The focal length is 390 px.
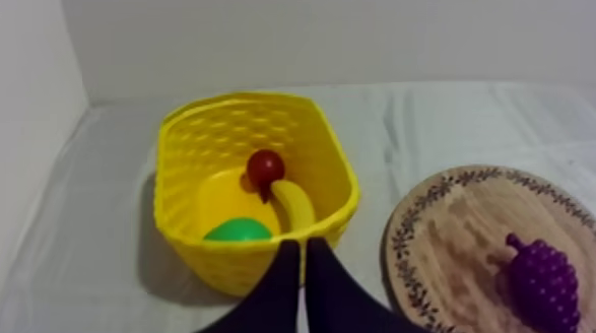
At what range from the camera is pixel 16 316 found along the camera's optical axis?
14.20 inches

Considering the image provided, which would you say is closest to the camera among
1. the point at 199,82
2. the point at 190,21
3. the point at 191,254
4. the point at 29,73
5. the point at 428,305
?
the point at 191,254

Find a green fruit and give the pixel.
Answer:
(240,230)

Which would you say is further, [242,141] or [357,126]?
[357,126]

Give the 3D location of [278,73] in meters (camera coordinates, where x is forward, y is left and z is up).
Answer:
(0.720, 0.036, 0.173)

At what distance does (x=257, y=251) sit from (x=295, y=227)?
0.424ft

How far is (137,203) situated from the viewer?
509 mm

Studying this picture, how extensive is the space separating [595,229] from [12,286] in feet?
2.535

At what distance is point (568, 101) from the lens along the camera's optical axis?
0.670m

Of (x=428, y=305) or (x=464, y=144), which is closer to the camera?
(x=428, y=305)

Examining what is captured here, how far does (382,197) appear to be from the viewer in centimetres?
51.0

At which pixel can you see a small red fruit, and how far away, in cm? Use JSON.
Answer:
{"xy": [265, 165], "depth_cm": 50.7}

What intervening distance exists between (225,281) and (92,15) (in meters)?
0.552

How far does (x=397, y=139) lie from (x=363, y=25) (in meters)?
0.227

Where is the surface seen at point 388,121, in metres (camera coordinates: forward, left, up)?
(0.643, -0.151, 0.075)

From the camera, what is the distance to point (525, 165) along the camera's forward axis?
536 mm

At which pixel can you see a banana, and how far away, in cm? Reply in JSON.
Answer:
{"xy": [293, 206], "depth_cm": 46.6}

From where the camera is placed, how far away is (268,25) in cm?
66.3

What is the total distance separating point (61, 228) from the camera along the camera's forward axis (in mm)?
471

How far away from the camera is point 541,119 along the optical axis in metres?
0.632
